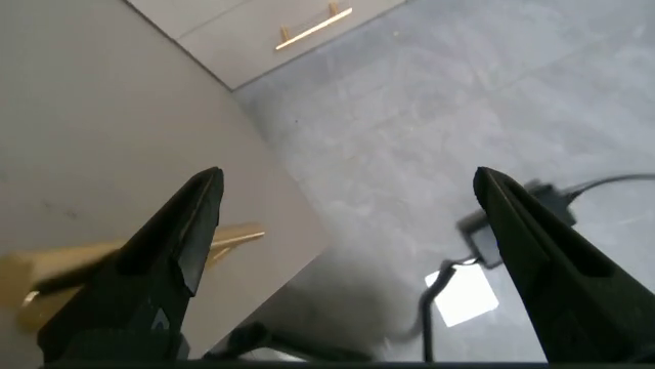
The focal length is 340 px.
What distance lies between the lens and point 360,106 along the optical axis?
2.647 ft

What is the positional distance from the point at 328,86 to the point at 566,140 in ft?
1.78

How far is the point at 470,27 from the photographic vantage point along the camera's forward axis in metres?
0.80

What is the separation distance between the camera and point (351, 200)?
30.55 inches

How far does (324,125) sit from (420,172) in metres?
0.25

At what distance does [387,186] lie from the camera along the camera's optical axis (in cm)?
77.0

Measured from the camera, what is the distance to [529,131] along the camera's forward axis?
0.74 m

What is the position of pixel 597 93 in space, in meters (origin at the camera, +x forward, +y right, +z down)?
(0.723, 0.585, -0.198)

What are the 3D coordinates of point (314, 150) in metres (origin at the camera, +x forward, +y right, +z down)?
(0.808, -0.029, -0.083)

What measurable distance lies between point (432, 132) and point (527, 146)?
203 millimetres

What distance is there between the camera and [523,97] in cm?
76.3

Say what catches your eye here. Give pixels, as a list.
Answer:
- open door [102, 153]

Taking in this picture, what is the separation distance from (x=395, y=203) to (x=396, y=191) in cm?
2.8

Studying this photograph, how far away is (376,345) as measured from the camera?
0.74 metres

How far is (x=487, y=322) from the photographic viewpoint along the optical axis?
0.72 m
